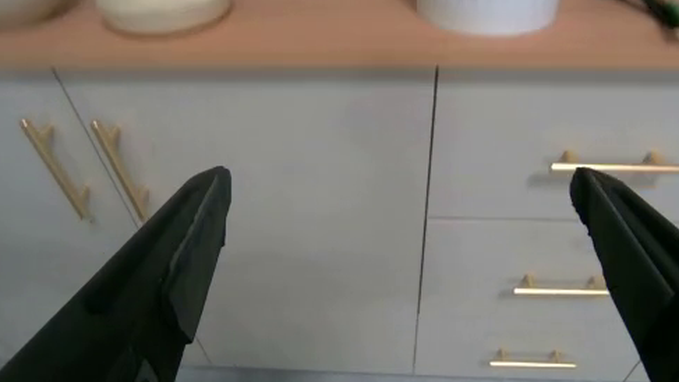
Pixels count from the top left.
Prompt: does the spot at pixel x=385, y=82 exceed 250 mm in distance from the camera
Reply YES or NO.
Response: YES

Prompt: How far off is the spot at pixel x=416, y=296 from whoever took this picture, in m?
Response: Approximately 0.732 m.

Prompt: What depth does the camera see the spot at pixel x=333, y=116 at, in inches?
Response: 19.0 in from the camera.

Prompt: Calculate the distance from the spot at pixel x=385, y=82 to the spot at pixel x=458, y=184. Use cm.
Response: 16.7 cm or so.

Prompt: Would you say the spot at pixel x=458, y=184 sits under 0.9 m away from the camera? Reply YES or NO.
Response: YES

